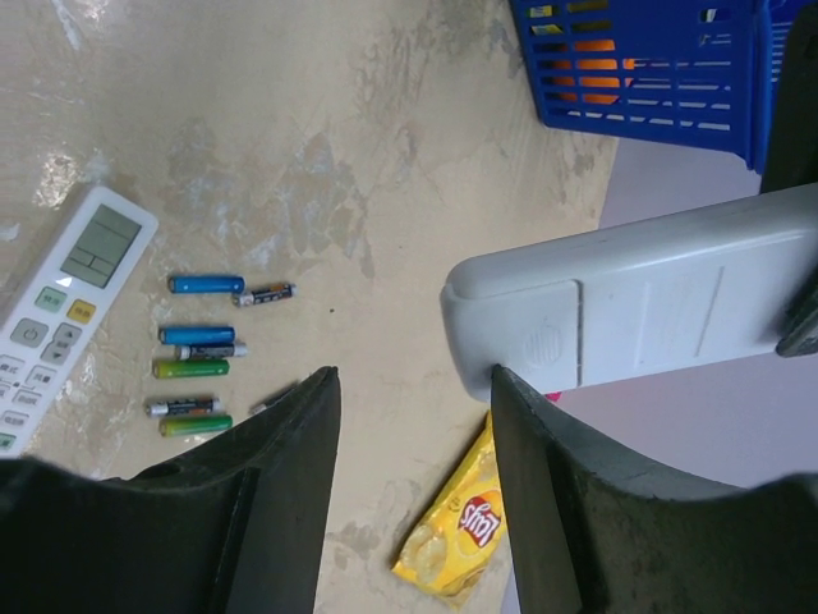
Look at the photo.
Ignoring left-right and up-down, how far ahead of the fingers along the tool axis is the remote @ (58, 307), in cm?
7cm

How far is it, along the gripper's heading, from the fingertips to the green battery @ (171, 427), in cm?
6cm

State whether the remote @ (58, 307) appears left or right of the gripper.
left

